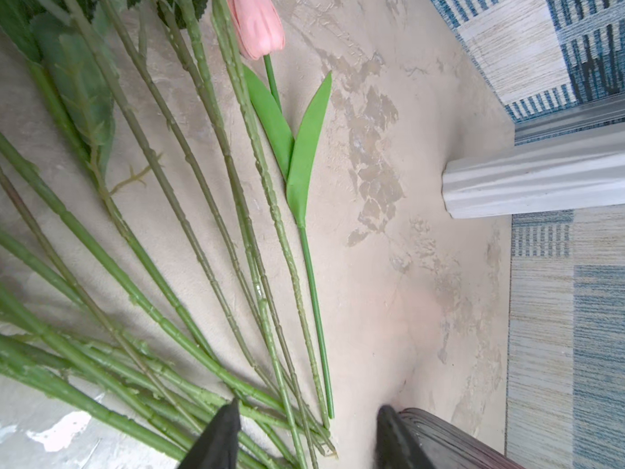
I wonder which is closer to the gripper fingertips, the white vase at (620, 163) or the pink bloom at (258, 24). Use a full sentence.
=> The fingertips lie closer to one of the white vase at (620, 163) and the pink bloom at (258, 24): the pink bloom.
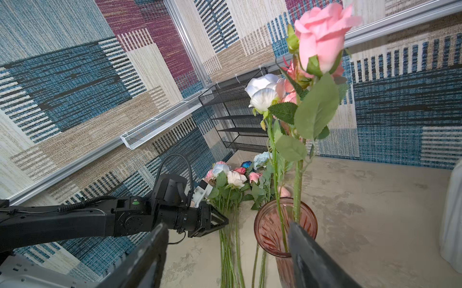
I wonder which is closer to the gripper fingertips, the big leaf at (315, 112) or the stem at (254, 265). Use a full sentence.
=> The fingertips lie closer to one of the big leaf at (315, 112) and the stem at (254, 265): the big leaf.
